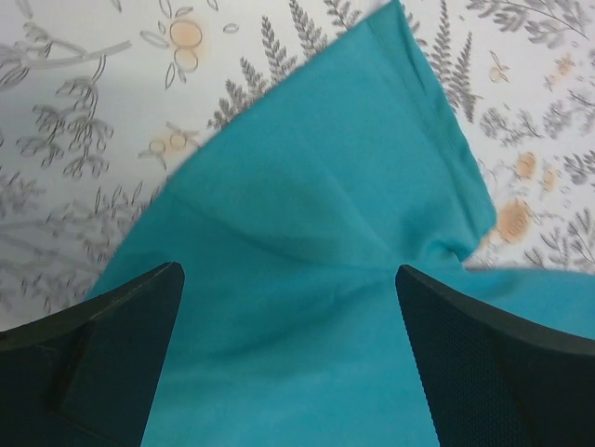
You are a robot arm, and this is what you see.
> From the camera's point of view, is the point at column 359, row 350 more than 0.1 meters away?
Yes
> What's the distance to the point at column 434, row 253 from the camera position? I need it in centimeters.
21.4 centimeters
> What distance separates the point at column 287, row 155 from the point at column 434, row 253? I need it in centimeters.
10.8 centimeters
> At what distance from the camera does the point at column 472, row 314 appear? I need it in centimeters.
9.1 centimeters
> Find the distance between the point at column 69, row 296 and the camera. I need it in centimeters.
14.9 centimeters
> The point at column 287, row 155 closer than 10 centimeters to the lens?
No
